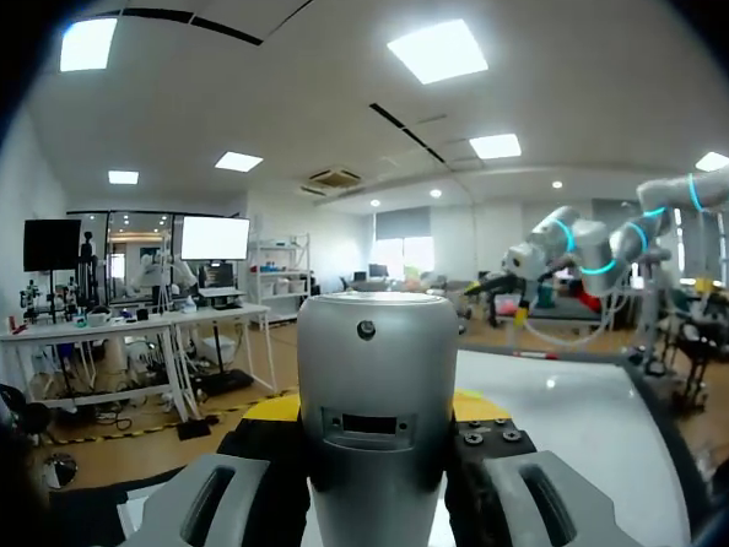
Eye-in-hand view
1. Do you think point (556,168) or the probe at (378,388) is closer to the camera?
the probe at (378,388)
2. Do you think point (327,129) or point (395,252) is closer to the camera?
point (327,129)
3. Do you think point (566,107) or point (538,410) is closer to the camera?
point (538,410)
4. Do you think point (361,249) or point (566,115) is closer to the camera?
point (566,115)
